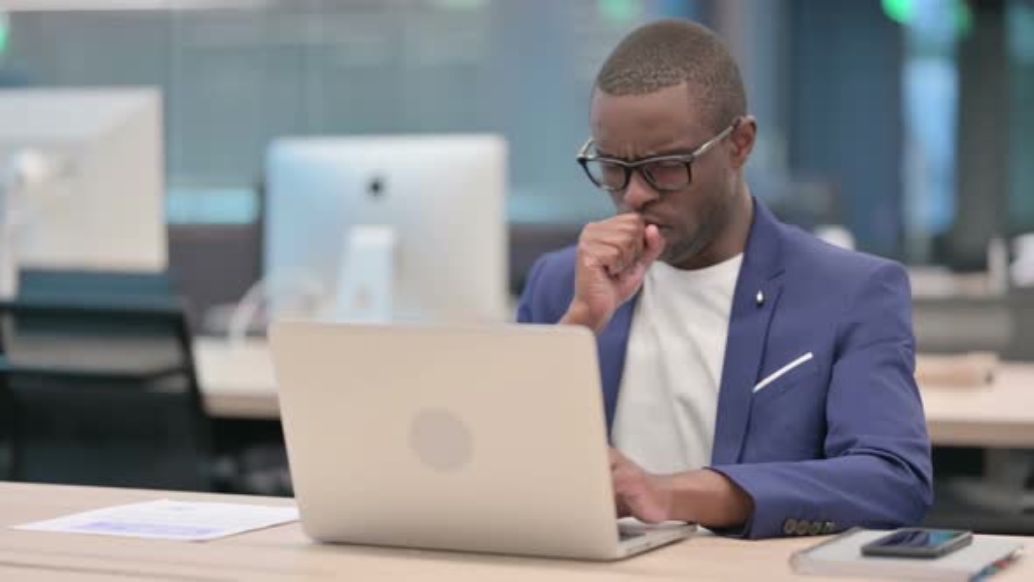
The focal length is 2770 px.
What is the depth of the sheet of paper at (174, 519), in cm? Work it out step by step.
Opposite edges: (16, 528), (297, 510)
Physical size ≈ 31.1 cm
Apparent size = √((297 − 16)² + (528 − 510)²) = 282 px
Distance = focal length × physical size ÷ apparent size = 2770 × 31.1 ÷ 282 = 305.5 cm
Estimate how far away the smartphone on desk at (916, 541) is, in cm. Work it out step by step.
Opposite edges: (864, 544), (969, 544)
Physical size ≈ 10.3 cm
Apparent size = 969 − 864 = 105 px
Distance = focal length × physical size ÷ apparent size = 2770 × 10.3 ÷ 105 = 271.7 cm
